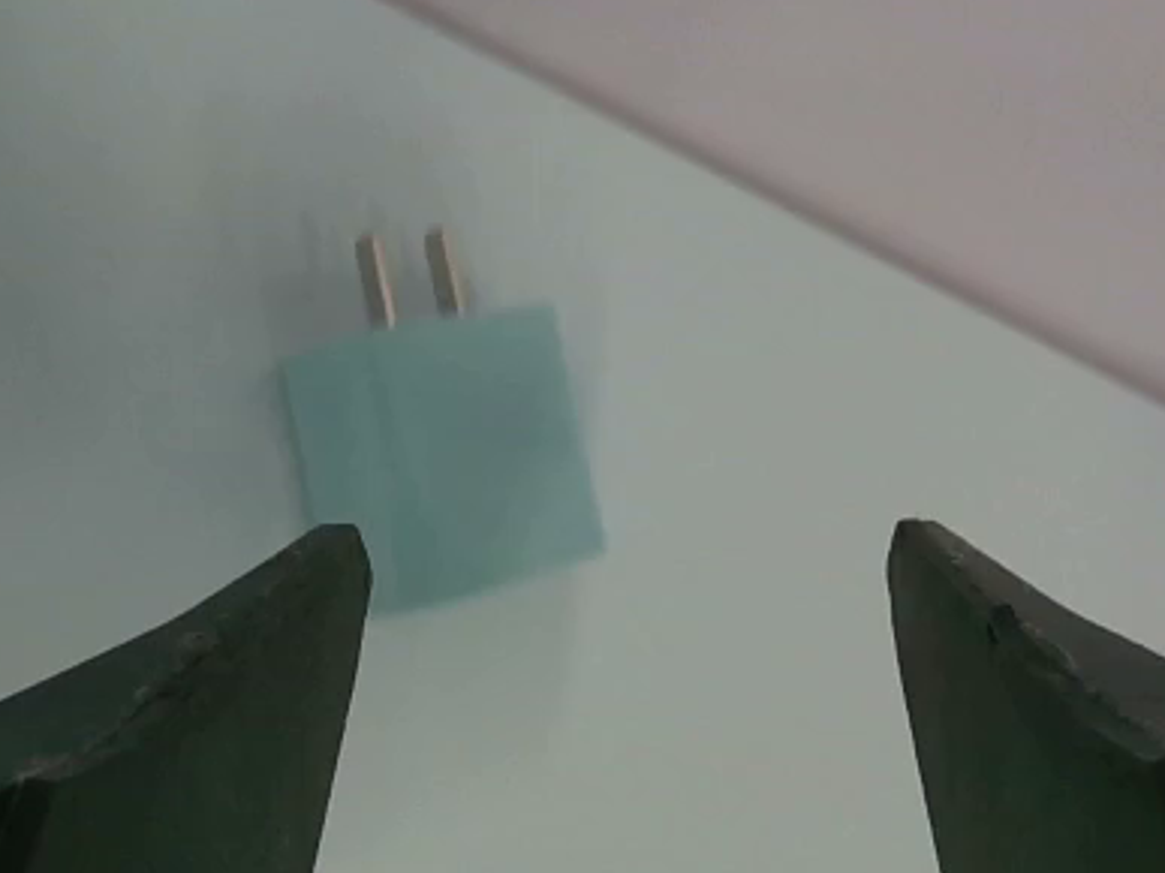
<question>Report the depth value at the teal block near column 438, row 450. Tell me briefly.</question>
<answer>Looks like 17.3 centimetres.</answer>
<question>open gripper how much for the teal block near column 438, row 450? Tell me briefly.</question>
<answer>4.4 centimetres</answer>
